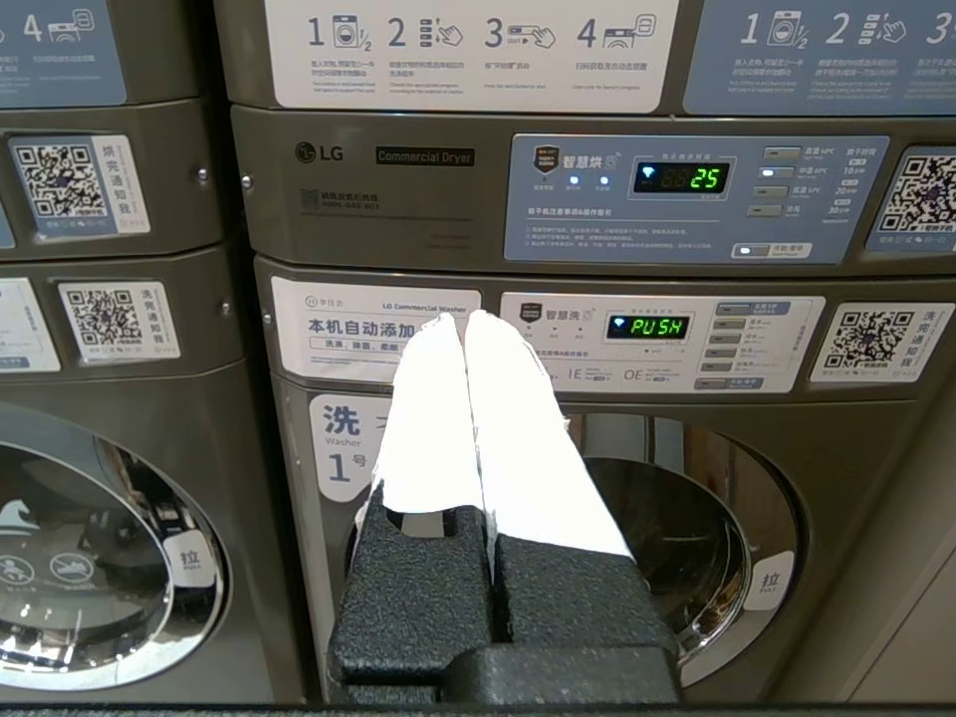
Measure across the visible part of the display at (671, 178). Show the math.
Actual span ≈ 7.0 cm
Endpoints: (635, 178), (727, 178)
Span in pixels = 727 - 635 = 92 px
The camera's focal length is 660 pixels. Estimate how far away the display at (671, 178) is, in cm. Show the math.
Distance = focal length · actual span / span in pixels = 660 · 7.0 / 92 = 50.2 cm
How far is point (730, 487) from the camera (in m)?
0.71
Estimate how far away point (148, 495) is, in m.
0.76
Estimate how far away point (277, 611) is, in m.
0.93
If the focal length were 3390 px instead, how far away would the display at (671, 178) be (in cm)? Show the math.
Distance = focal length · actual span / span in pixels = 3390 · 7.0 / 92 = 257.9 cm
